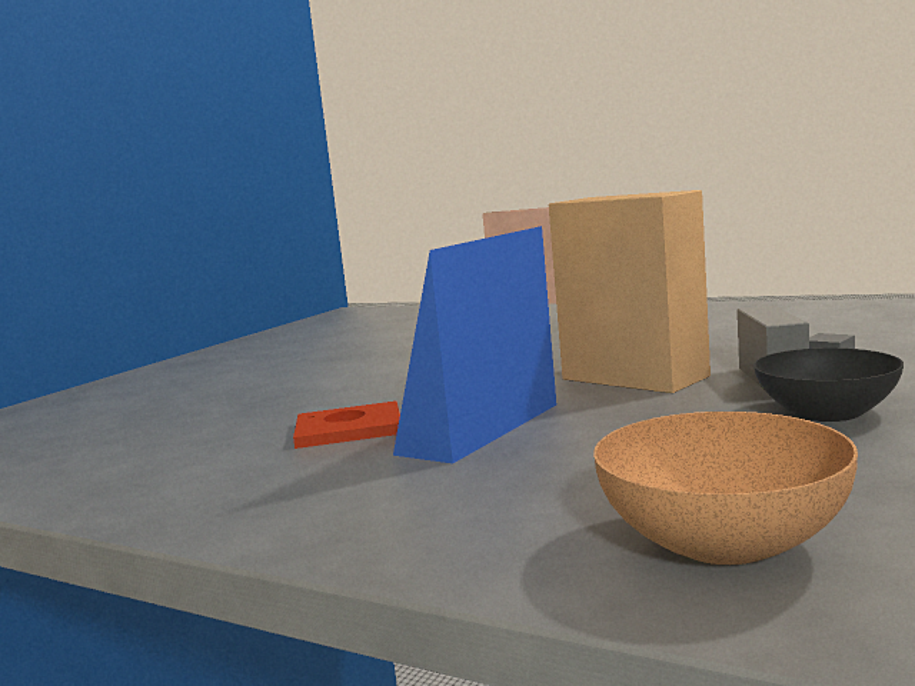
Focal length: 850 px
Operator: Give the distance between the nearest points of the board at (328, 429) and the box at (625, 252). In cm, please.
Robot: 13.8
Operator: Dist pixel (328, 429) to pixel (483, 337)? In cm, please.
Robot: 13.1
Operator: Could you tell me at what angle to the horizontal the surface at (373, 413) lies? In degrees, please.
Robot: 0
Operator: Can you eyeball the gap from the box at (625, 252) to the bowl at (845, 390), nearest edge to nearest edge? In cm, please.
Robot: 6.6
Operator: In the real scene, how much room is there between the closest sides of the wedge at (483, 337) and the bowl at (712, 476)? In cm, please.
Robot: 13.1
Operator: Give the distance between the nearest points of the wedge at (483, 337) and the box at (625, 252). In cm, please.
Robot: 5.9
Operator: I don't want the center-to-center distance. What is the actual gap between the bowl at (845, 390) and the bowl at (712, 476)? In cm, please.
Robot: 10.9
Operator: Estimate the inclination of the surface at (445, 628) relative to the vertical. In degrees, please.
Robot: 0
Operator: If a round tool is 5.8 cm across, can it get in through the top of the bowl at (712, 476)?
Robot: yes
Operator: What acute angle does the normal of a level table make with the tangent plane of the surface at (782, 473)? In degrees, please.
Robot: 39
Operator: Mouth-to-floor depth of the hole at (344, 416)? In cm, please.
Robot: 0.7
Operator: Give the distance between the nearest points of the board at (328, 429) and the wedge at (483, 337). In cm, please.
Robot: 2.2
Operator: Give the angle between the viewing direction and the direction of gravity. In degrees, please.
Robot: 79
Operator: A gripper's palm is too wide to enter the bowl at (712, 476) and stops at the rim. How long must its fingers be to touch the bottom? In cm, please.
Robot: 4.0
